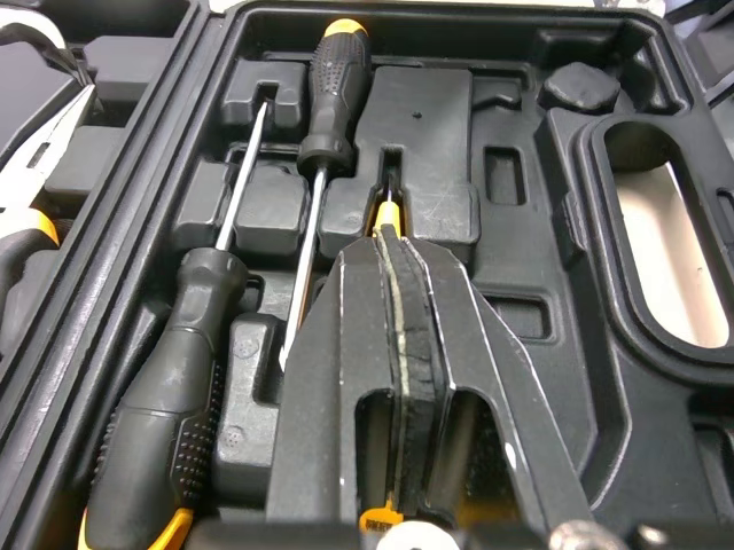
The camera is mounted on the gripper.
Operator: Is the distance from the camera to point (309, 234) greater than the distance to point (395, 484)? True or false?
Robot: True.
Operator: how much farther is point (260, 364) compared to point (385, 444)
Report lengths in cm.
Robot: 5.6 cm.
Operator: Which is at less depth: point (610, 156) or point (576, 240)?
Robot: Point (576, 240).
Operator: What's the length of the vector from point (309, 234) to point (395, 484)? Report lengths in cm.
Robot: 9.5 cm.
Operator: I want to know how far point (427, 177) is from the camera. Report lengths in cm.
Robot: 15.3 cm.
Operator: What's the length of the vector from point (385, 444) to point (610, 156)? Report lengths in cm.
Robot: 14.7 cm.
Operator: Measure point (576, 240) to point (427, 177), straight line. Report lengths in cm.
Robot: 5.2 cm.
